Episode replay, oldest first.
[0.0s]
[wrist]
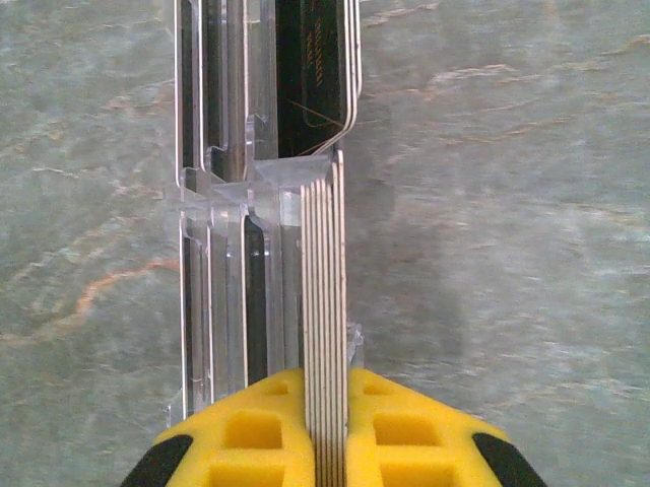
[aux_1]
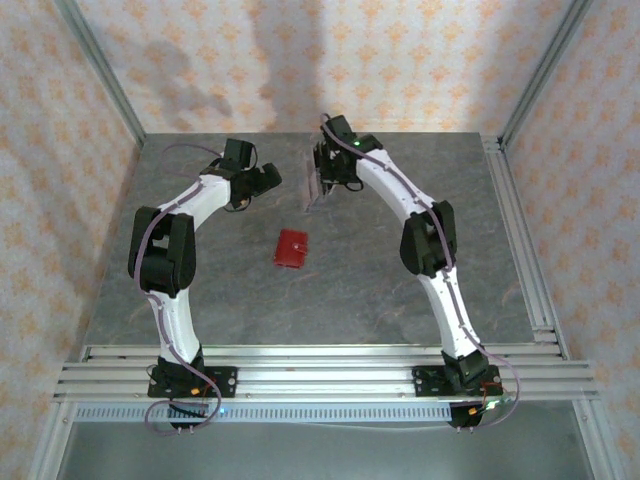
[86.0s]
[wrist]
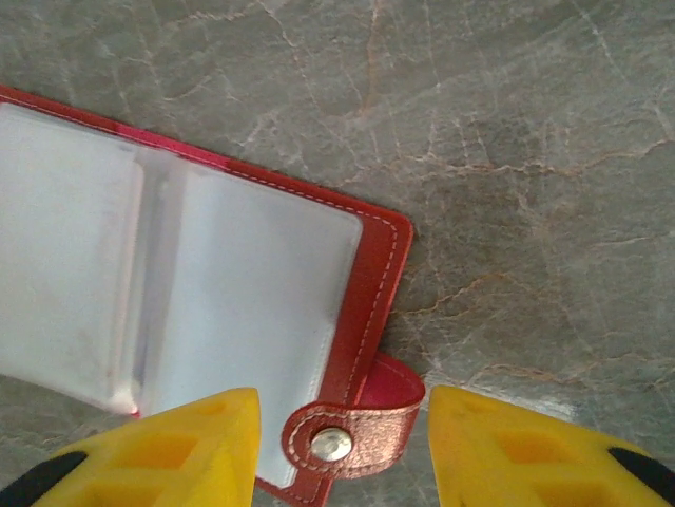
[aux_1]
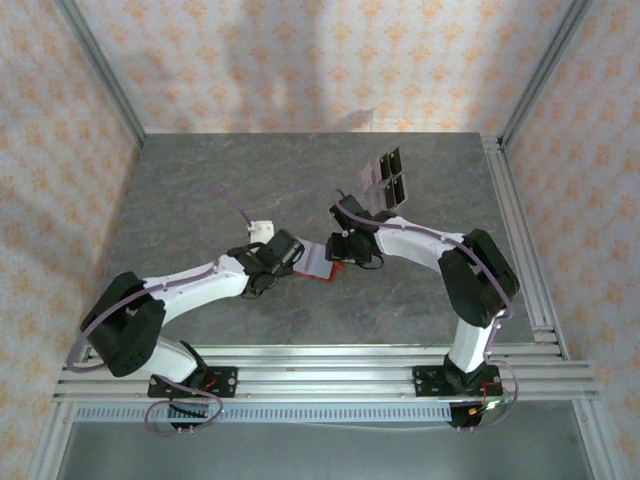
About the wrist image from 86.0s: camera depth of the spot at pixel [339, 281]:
5 inches
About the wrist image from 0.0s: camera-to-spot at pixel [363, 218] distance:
8 inches
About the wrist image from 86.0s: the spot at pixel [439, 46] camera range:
4 inches
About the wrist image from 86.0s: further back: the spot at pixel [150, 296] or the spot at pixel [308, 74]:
The spot at pixel [150, 296]
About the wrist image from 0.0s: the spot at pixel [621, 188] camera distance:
7 inches
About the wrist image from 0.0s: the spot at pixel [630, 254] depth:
7 inches
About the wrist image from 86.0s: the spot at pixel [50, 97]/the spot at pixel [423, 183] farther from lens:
The spot at pixel [50, 97]
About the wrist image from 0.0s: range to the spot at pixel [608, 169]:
7 inches
